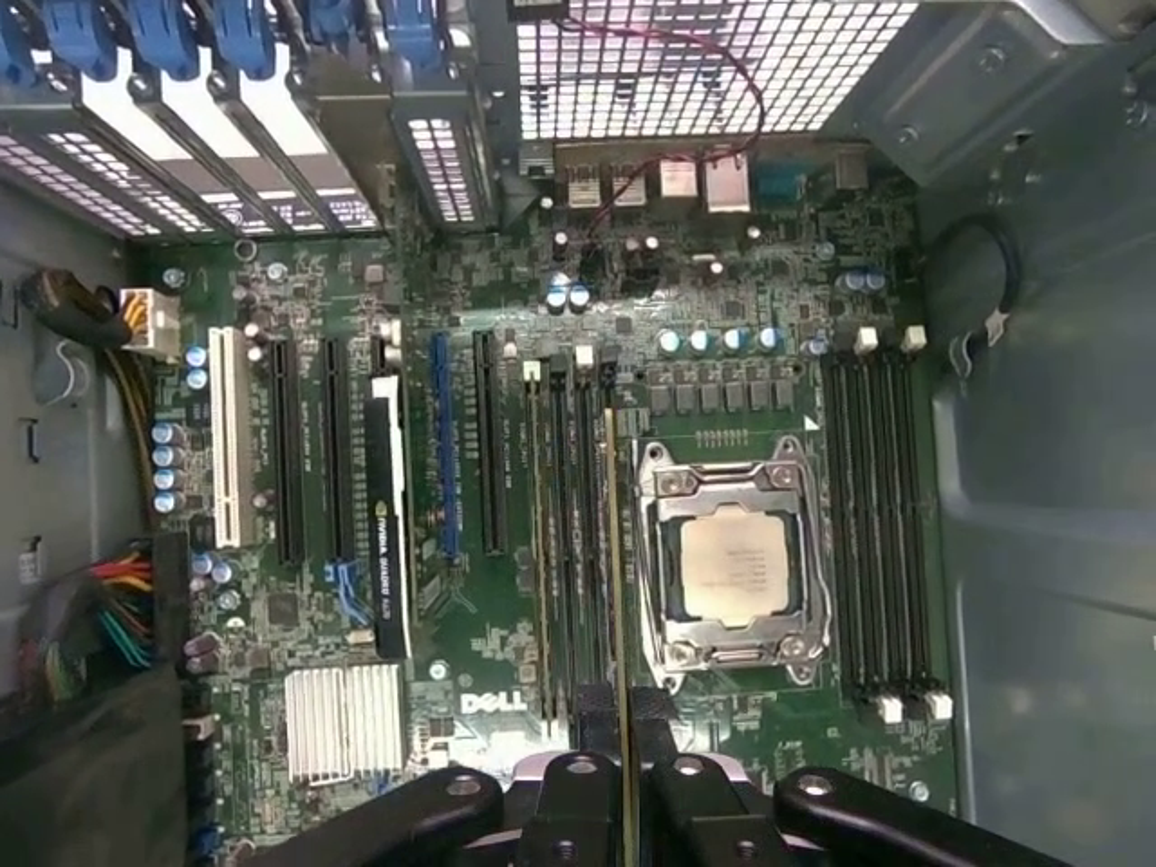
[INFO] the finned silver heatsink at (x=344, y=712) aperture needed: 4 cm
